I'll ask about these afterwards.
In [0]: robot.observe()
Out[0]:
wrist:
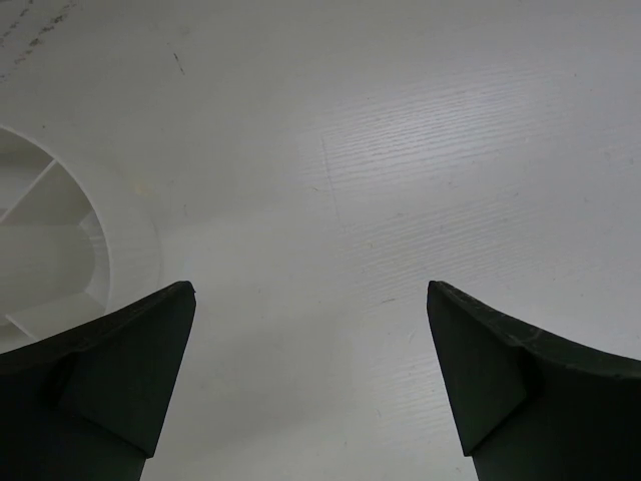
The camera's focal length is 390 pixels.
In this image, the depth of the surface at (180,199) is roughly 28 centimeters.
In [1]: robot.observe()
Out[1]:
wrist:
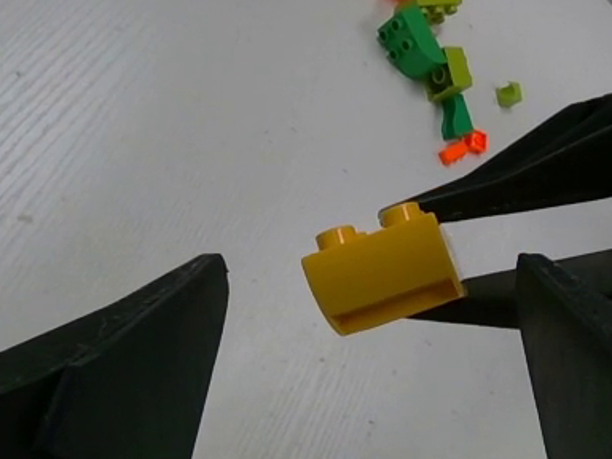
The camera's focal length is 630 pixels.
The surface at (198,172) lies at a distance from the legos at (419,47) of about 18 centimeters.
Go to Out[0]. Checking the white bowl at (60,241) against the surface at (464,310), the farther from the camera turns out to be the white bowl at (60,241).
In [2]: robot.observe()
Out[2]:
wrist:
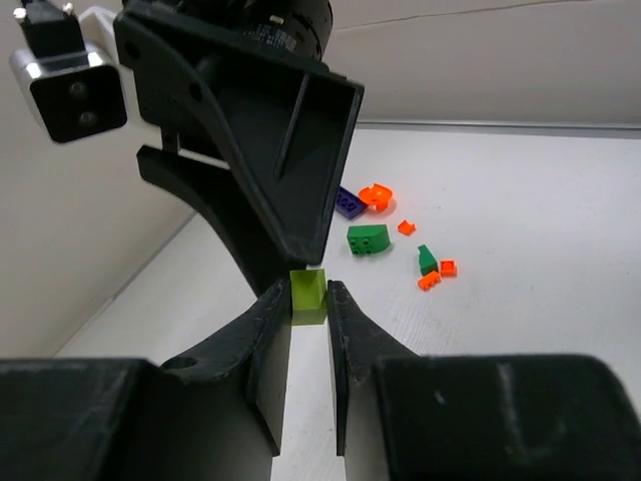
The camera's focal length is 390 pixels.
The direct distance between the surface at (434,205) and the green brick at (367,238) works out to 11 centimeters.
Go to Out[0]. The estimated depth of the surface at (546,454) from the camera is 7 centimeters.
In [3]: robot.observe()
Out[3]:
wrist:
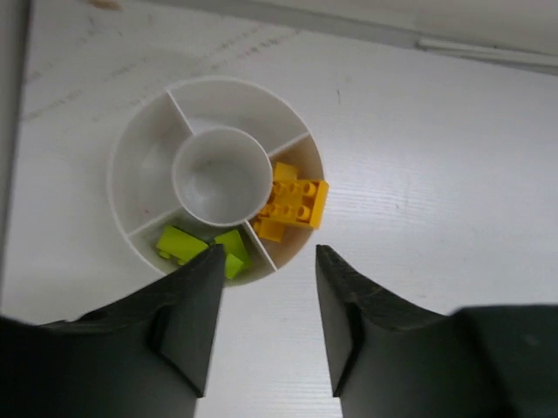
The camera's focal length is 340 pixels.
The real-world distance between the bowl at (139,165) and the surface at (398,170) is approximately 26 centimeters.
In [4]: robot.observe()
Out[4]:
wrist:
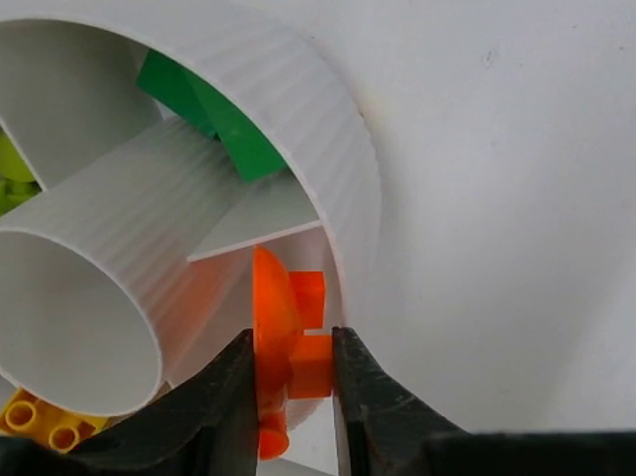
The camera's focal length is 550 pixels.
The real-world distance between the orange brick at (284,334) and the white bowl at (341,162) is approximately 6 centimeters.
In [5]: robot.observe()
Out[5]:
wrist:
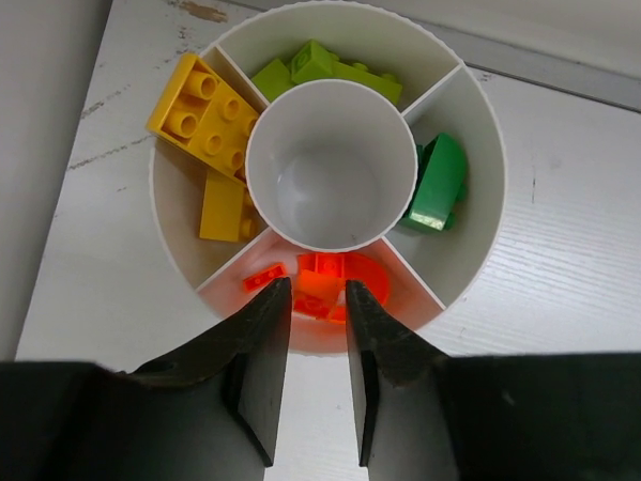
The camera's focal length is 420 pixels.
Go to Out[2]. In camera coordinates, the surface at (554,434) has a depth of 3 centimeters.
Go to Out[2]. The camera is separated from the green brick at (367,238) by 48 centimeters.
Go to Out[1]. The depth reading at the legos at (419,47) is 43 centimeters.
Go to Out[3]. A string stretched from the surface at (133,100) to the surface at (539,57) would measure 48 centimeters.
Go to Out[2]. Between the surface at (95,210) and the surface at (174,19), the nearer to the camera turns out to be the surface at (174,19).
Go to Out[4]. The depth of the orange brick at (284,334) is 13 centimeters.
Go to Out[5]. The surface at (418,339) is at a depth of 9 centimeters.
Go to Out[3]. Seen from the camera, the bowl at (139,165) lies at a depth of 29 centimeters.
